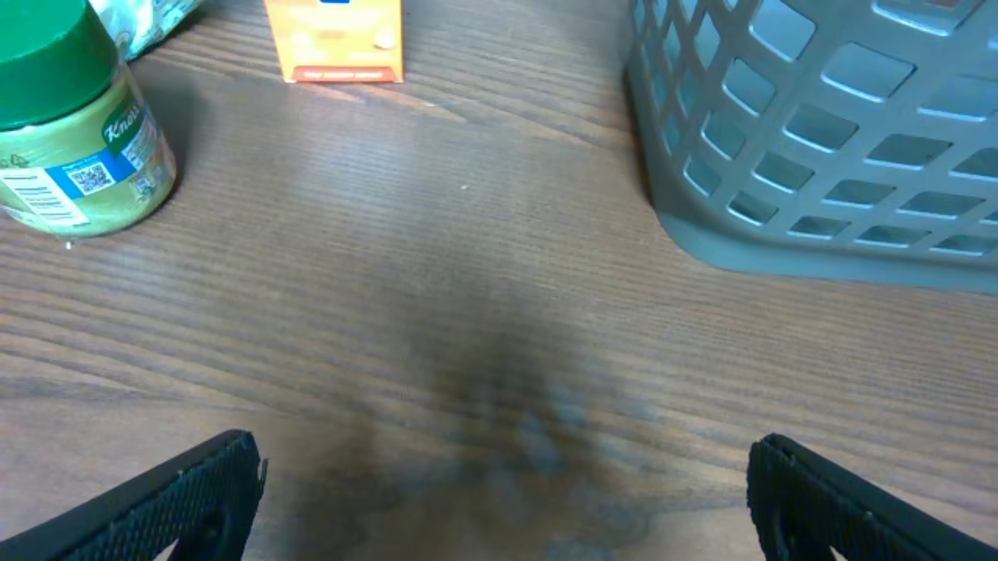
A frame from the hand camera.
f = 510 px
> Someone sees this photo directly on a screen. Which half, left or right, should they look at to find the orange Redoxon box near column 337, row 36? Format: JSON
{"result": "left"}
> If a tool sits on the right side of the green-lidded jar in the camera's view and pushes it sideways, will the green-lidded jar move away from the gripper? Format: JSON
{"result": "yes"}
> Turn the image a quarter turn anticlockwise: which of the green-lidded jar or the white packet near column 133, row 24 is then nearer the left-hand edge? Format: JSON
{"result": "the white packet"}
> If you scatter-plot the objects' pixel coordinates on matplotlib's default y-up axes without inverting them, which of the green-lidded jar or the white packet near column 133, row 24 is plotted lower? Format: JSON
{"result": "the white packet"}
